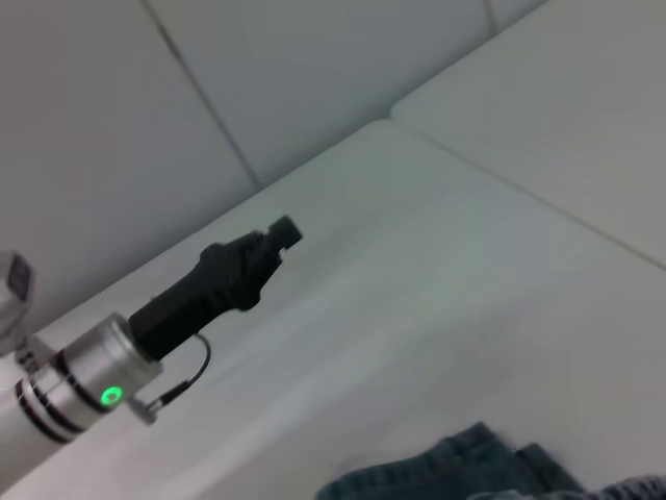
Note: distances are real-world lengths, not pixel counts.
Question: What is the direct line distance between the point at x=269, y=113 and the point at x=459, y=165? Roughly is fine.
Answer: 23 centimetres

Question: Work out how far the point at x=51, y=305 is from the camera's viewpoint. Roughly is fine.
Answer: 75 centimetres

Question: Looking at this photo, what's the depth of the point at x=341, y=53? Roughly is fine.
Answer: 74 centimetres

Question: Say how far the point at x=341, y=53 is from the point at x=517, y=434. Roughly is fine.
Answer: 49 centimetres

